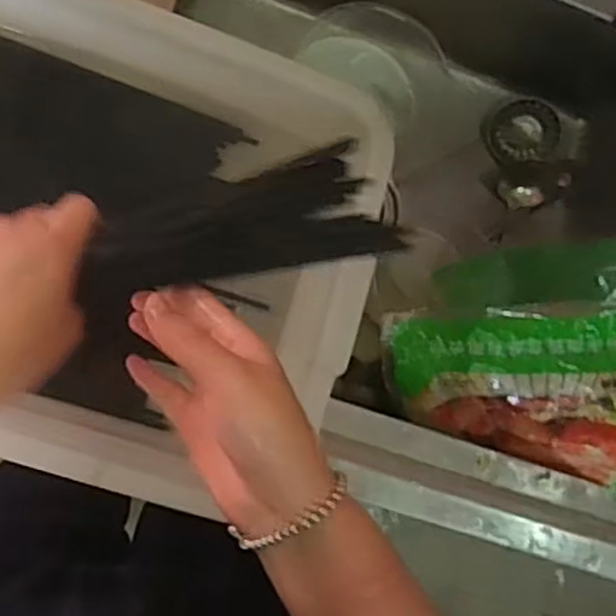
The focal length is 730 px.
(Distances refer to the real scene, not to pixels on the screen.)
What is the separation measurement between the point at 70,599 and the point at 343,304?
0.843ft

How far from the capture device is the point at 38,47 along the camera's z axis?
516mm

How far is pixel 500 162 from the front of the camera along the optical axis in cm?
85.7

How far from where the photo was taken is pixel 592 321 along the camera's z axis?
65.0 centimetres

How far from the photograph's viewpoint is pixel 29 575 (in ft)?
1.60

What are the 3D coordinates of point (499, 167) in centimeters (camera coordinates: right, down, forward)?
(20.9, -16.5, 85.8)

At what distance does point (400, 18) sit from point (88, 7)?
1.127 feet

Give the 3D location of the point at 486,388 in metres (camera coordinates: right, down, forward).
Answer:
(0.146, 0.064, 0.663)

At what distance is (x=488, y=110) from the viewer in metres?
0.85

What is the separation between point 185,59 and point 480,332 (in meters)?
0.34

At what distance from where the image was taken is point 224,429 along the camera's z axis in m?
0.34

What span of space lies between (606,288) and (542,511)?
0.626 ft

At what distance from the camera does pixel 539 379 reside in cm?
65.5

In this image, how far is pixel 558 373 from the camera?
0.65m

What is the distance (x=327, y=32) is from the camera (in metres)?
0.79

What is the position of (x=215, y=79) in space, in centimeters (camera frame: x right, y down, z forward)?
(-7.0, -17.1, 52.2)
